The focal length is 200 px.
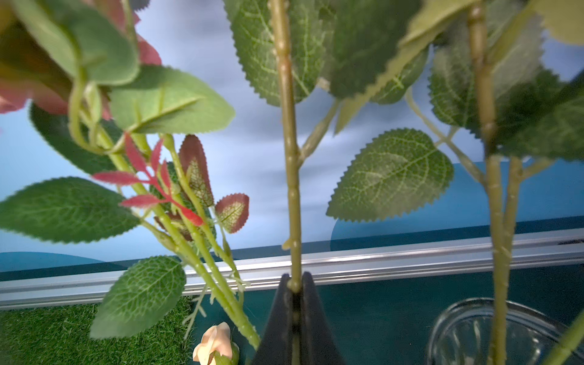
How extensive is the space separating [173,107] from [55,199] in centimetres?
5.2

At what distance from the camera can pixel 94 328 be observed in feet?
0.311

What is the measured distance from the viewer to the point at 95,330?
94mm

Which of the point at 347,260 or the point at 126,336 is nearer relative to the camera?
the point at 126,336

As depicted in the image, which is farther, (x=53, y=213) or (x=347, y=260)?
(x=347, y=260)

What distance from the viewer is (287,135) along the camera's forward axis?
69 mm

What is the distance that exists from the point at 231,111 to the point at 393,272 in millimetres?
308

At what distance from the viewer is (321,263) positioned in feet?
0.991

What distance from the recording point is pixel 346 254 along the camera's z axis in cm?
30.0

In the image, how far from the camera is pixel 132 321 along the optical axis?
9.7cm

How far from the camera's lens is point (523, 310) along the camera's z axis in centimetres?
12.5

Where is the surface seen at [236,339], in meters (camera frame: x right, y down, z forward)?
(-0.082, 0.230, 0.304)

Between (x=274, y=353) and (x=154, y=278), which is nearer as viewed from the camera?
(x=274, y=353)

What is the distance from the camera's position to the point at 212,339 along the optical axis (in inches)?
10.83

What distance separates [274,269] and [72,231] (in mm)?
265

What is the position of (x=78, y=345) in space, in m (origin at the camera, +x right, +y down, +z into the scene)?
(-0.335, 0.251, 0.322)

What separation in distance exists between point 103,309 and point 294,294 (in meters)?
0.093
